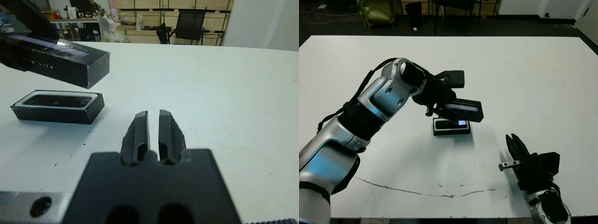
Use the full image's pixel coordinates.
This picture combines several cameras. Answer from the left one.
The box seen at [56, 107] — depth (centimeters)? 17.4 cm
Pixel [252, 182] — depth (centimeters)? 12.1 cm
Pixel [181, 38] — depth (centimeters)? 214.6 cm
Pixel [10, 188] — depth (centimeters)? 11.2 cm
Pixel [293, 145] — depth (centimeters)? 15.6 cm
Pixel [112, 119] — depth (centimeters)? 18.9 cm
